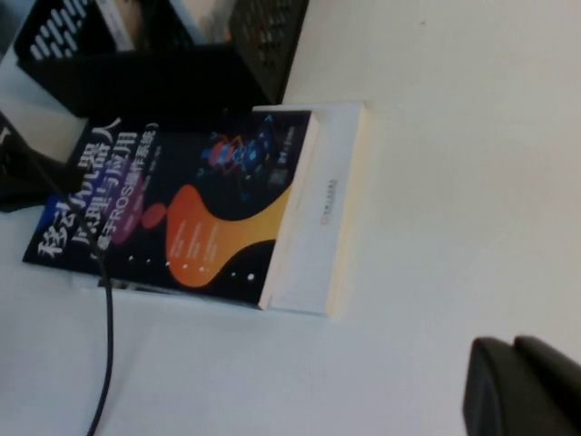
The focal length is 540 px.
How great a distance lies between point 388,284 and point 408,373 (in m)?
0.064

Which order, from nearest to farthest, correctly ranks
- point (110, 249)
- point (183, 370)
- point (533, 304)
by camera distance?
point (533, 304) → point (183, 370) → point (110, 249)

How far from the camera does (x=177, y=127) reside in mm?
523

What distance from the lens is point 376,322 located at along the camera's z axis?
0.381 metres

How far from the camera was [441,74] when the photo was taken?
18.12 inches

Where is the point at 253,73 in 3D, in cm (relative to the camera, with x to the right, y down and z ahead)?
(-2.7, -13.6, 46.6)

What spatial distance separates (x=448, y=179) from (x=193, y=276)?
21.1 cm

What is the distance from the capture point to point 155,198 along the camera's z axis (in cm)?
48.7

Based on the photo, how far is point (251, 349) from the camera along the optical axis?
1.330ft

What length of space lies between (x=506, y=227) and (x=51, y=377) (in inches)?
14.85

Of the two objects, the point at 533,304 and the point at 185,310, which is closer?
the point at 533,304

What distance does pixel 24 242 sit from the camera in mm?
538

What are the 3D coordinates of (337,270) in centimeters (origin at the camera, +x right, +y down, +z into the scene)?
(3.9, 2.8, 40.8)

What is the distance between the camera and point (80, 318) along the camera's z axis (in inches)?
18.69

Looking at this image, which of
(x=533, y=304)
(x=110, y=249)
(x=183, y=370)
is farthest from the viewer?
(x=110, y=249)

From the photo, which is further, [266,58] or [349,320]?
[266,58]

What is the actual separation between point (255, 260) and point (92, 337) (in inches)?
6.28

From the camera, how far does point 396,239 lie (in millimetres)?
405

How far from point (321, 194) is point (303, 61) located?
0.159 meters

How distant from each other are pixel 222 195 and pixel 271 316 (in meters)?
0.115

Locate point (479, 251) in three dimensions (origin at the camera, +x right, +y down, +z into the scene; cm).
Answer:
(13.4, 1.3, 37.9)

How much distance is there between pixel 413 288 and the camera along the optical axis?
0.383 metres
